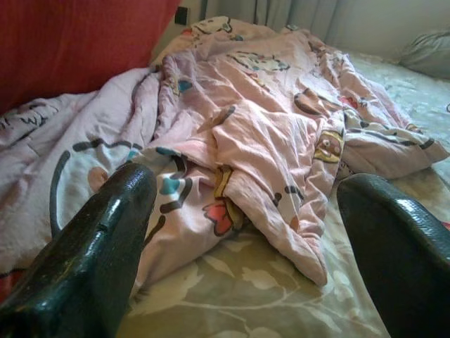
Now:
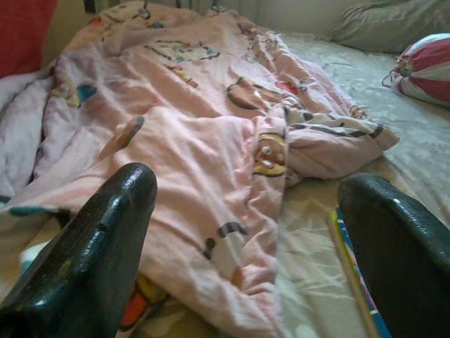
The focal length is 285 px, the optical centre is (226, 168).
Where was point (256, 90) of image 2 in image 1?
[319, 100]
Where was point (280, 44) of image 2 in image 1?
[347, 63]
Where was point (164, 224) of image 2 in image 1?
[250, 175]
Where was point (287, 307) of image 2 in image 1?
[328, 256]
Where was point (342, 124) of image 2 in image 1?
[394, 134]
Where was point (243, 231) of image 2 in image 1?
[301, 196]
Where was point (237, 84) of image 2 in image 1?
[303, 93]
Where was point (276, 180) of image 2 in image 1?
[331, 166]
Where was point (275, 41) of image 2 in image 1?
[342, 60]
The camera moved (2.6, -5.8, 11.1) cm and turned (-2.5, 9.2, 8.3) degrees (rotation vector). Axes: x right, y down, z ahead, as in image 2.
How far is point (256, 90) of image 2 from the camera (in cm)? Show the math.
Same point in image 1: (319, 100)
Lens distortion: small
Without the rotation = (319, 100) rotated by (2.5, -9.2, -8.3) degrees = (260, 80)
Shift in y = 80 - 90 = -10 px
Pixels from centre = 80 - 168 = -88 px
Depth = (focal length * move down - pixels from centre * move ahead) / shift = (285 * (-5.8) - (-88) * 11.1) / (-10) = (-1653 - (-976.8)) / (-10) = -676.2 / (-10) = 67.6 cm
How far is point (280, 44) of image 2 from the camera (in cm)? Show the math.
Same point in image 1: (347, 63)
Lens distortion: small
Without the rotation = (347, 63) rotated by (2.5, -9.2, -8.3) degrees = (281, 41)
Shift in y = 41 - 44 = -3 px, too small to triangulate
Depth by eye: about 91.8 cm
